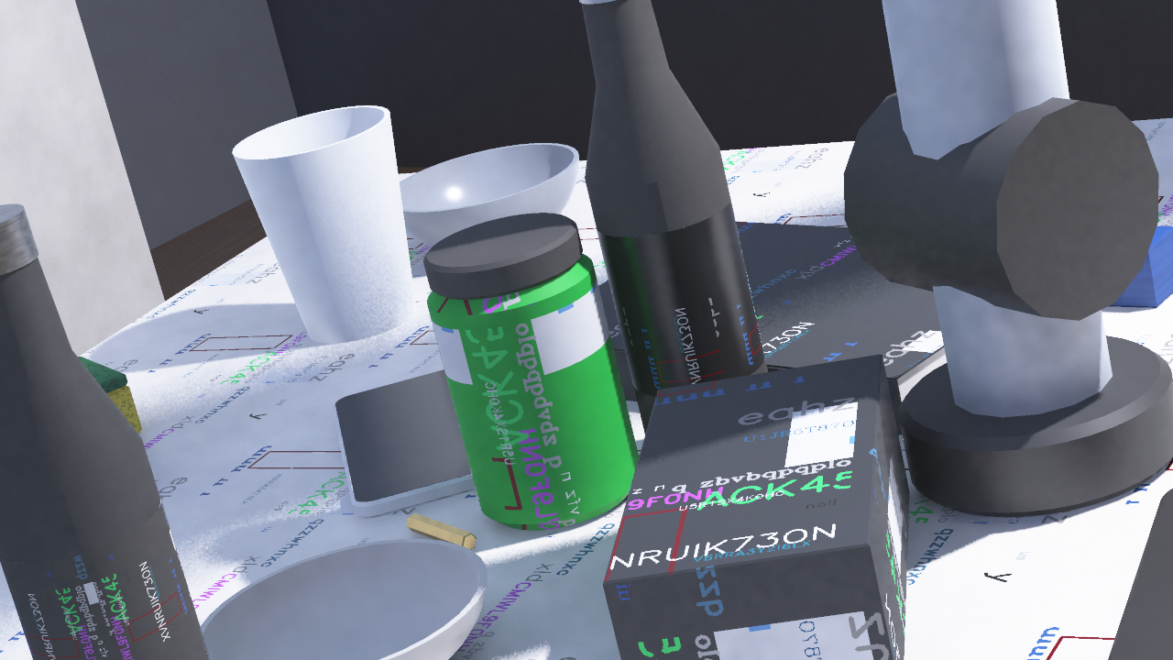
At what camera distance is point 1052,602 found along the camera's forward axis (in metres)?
0.904

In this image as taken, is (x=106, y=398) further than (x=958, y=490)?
No

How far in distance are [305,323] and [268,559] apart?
0.302 m

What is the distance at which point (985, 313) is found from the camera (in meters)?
0.970

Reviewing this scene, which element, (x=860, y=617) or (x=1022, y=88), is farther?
(x=1022, y=88)

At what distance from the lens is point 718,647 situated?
0.859 meters

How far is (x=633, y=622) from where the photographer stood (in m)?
0.860

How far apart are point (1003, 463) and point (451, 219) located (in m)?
0.542

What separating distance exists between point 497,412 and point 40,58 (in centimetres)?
82.7

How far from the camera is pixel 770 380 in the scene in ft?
3.281

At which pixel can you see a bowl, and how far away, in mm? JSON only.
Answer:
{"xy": [486, 185], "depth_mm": 1540}

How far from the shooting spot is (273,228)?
1361mm

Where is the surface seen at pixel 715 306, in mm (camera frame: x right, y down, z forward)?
(56, -10, 1060)

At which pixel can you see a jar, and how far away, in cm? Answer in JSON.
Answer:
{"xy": [531, 370], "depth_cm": 104.0}

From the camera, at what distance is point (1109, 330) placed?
1.140 m

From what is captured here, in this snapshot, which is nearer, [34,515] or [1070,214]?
[34,515]

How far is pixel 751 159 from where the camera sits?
1538 mm

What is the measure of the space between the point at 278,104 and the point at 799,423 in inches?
176.76

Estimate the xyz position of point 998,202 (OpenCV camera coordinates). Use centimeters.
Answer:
(15.4, -4.8, 92.3)
